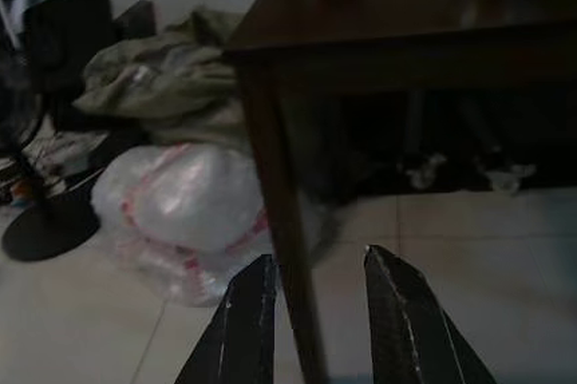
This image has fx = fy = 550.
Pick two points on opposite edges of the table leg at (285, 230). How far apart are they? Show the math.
Physical size ≈ 4.5 cm
Edge pixels: (270, 233), (302, 227)
Size in the image = √((302 − 270)² + (233 − 227)²) = 33 px
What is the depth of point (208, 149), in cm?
119.1
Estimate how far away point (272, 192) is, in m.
0.732
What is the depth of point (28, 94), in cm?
131.1
